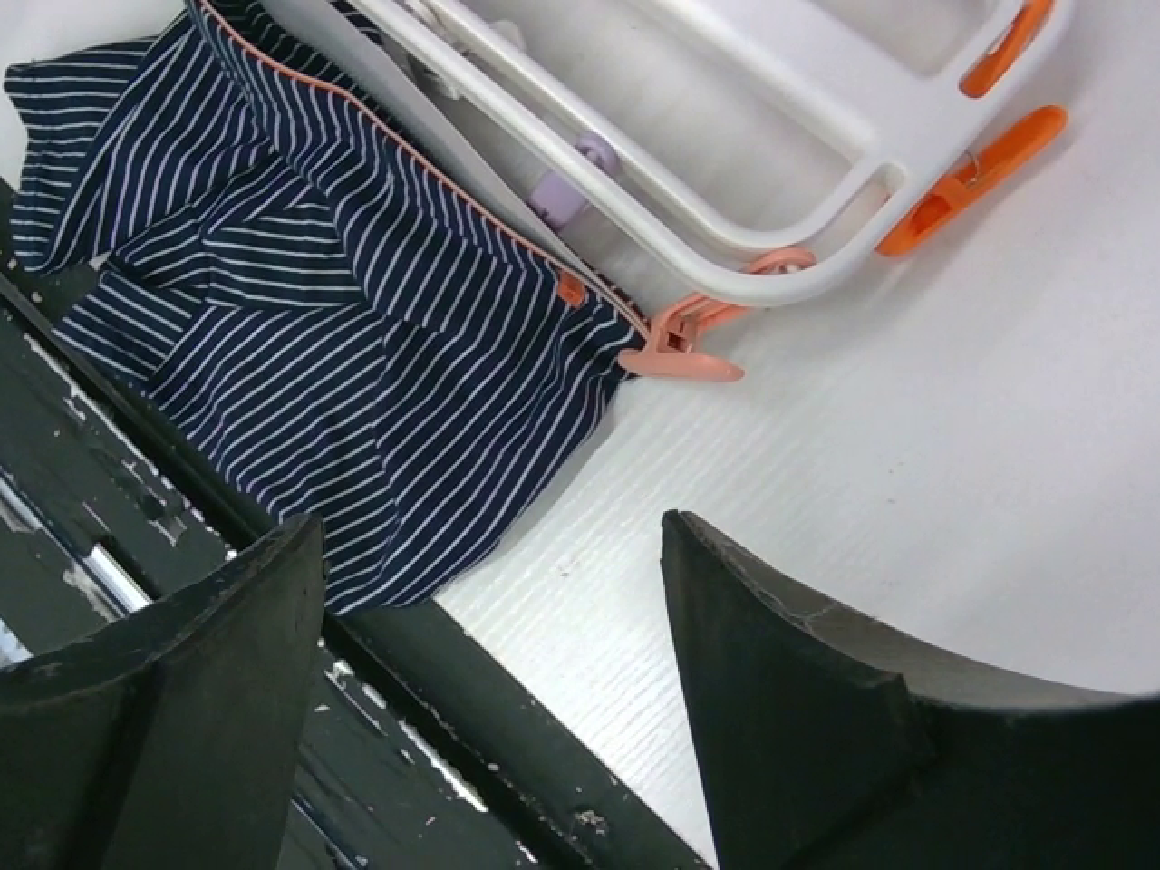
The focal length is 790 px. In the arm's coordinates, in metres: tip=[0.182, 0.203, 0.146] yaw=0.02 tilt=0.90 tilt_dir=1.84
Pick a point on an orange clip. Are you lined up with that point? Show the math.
Orange clip: pixel (1014, 149)
Going straight down, the gripper lands at: (610, 475)
Error right in the picture ≈ 0.122 m
Error up in the picture ≈ 0.101 m
Picture right, in the arm's axes = (cos(yaw), sin(yaw)) = (cos(0.02), sin(0.02)) = (1.000, 0.020)
Picture up, in the arm's axes = (-sin(yaw), cos(yaw)) = (-0.020, 1.000)
Move = error right · picture right + error up · picture up = 0.122 · (1.000, 0.020) + 0.101 · (-0.020, 1.000) = (0.120, 0.103) m
Goal = tip + move = (0.182, 0.203) + (0.120, 0.103) = (0.302, 0.306) m
Length of the move = √(0.120² + 0.103²) = 0.158 m
Lined up (within 0.02 m)? 0.158 ≥ 0.02, so no
